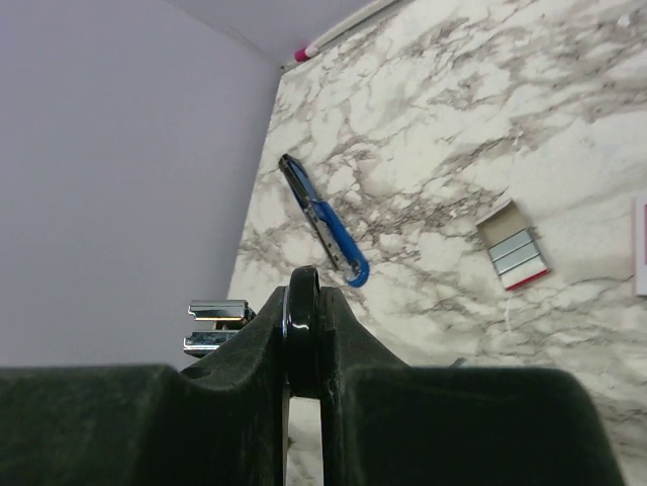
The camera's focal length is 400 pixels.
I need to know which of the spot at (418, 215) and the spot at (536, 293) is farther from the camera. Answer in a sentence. The spot at (418, 215) is farther.
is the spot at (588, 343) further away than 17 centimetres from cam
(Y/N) Y.
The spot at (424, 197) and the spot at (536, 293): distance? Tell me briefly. Around 16.0 centimetres.
